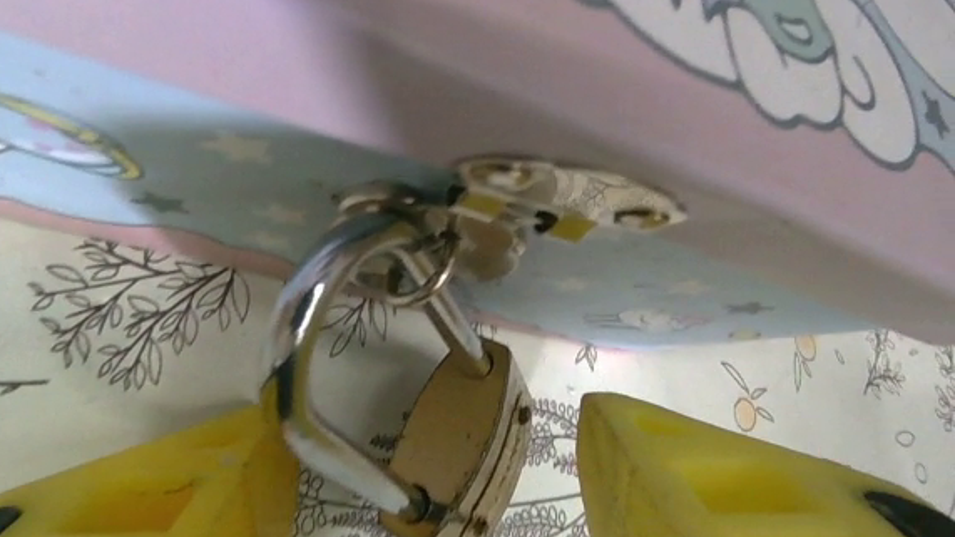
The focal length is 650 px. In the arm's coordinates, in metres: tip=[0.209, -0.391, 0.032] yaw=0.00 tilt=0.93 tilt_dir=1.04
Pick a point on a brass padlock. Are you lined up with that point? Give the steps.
Brass padlock: at (462, 450)
Where the gripper would land if it went straight down: (431, 429)
Offset right in the picture ≈ 0.003 m
Offset up in the picture ≈ -0.003 m
Picture right, in the arm's axes = (cos(yaw), sin(yaw)) = (cos(0.00), sin(0.00)) = (1.000, 0.000)
Picture up, in the arm's axes = (-sin(yaw), cos(yaw)) = (0.000, 1.000)
Move = offset right * picture right + offset up * picture up = 0.003 * (1.000, 0.000) + (-0.003) * (0.000, 1.000) = (0.003, -0.003) m
Target = tip + move = (0.209, -0.391) + (0.003, -0.003) = (0.212, -0.394) m
Length of the move = sqrt(0.003^2 + (-0.003)^2) = 0.004 m
Lined up (within 0.02 m)? 0.004 < 0.02, so yes
